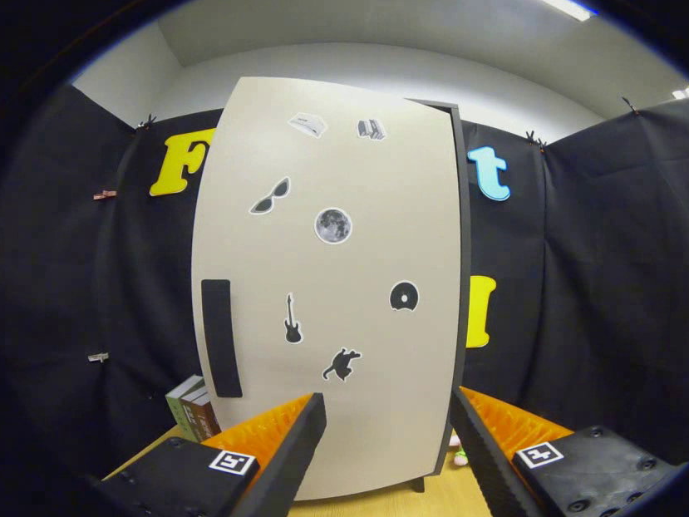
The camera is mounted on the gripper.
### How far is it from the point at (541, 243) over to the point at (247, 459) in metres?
1.199

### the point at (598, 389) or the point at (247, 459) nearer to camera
point at (247, 459)

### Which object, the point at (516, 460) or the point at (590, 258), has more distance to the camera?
point at (590, 258)

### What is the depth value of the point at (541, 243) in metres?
0.908

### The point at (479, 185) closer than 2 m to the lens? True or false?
true

